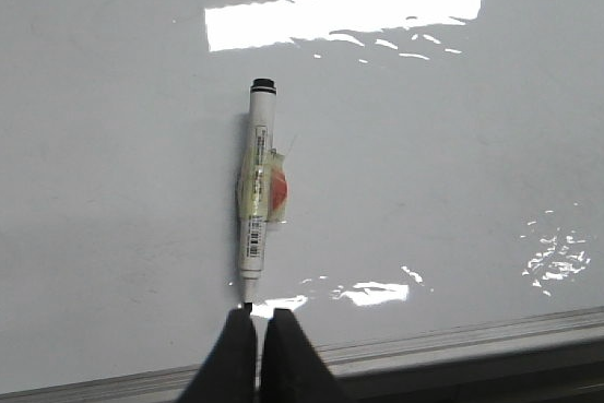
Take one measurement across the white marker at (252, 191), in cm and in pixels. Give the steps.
Real size ≈ 1.8 cm
Opposite edges: (238, 190), (269, 193)
Apparent size = √((269 - 238)² + (193 - 190)²) = 31 px
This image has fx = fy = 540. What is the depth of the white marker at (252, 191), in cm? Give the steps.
Distance from the camera = focal length × real size / apparent size = 540 × 1.8 / 31 = 31.4 cm
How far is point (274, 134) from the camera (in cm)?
33.8
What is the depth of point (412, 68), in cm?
35.3
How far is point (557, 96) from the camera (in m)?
0.361
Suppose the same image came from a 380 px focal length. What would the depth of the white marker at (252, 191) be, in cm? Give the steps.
Distance from the camera = focal length × real size / apparent size = 380 × 1.8 / 31 = 22.1 cm
